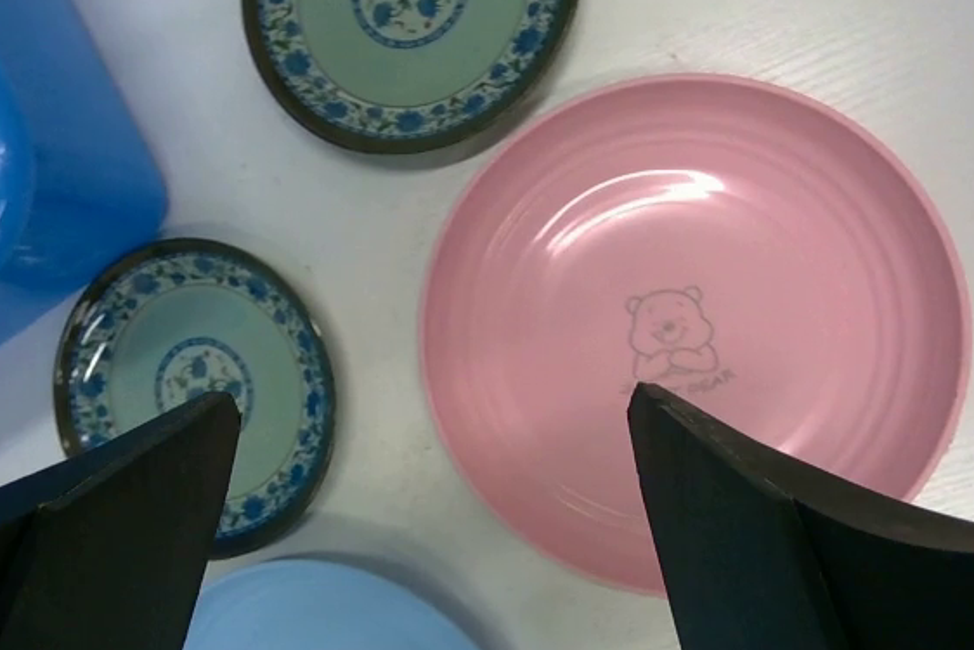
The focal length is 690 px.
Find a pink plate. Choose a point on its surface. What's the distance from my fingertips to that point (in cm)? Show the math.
Where the fingertips would meet: at (431, 402), depth ~ 14.9 cm
Pink plate: at (707, 238), depth ~ 27.7 cm
Ahead = object depth - fingertip depth = 27.7 - 14.9 = 12.8 cm
Right of the fingertips ~ 10.7 cm
Down from the fingertips ~ -5.0 cm
Distance = sqrt(ahead**2 + right**2 + down**2) = sqrt(12.8**2 + 10.7**2 + (-5.0)**2) = 17.4 cm
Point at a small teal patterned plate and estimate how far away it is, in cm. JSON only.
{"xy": [188, 318], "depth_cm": 32.8}
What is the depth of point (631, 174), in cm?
28.3
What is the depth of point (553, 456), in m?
0.294
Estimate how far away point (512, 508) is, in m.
0.280
